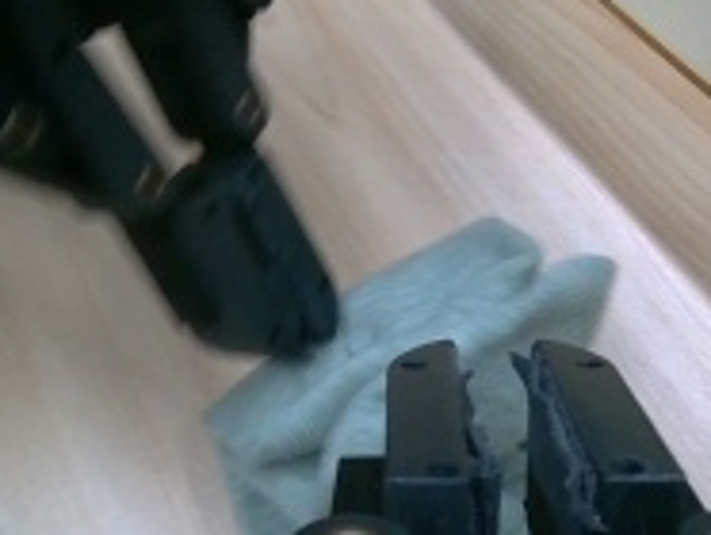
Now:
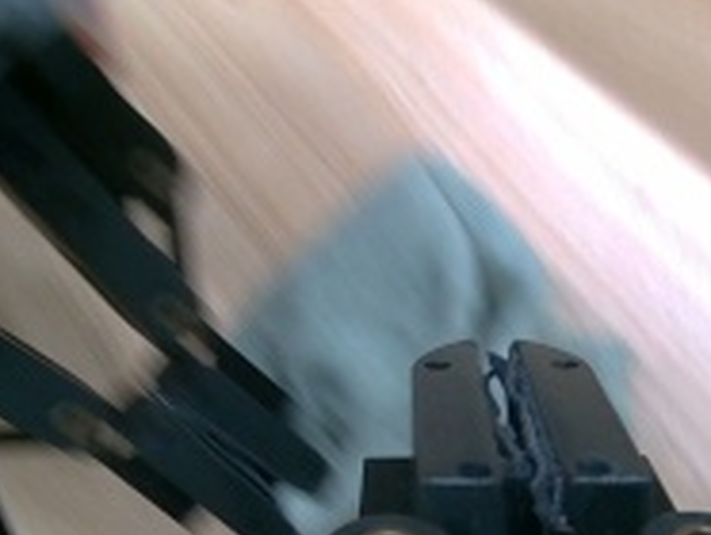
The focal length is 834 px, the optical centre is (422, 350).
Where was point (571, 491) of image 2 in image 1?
on the gripper
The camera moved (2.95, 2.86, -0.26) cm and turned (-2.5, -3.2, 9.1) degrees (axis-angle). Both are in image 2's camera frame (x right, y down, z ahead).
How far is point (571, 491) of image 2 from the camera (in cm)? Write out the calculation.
Same point in image 1: it moves with the camera, so can't triangulate
Estimated depth ≈ 6.8 cm
